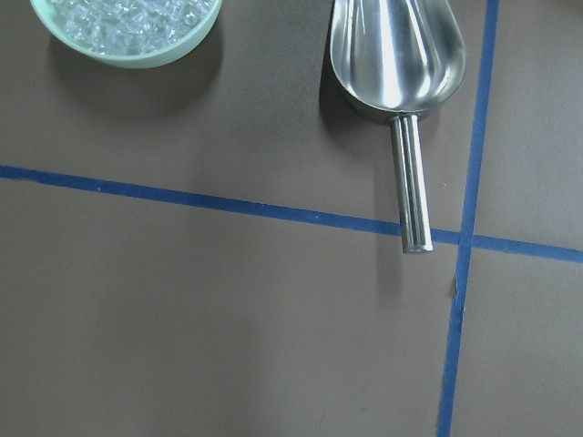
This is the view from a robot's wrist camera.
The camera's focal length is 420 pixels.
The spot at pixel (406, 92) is 2.6 centimeters above the table.
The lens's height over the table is 32.5 centimeters.
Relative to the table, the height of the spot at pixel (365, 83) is 2.6 centimeters.
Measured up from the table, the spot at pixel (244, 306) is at 0.0 centimeters.
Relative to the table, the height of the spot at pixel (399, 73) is 2.5 centimeters.
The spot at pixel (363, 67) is 2.5 centimeters above the table.
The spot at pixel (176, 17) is 3.7 centimeters above the table.
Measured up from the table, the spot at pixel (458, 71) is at 3.8 centimeters.
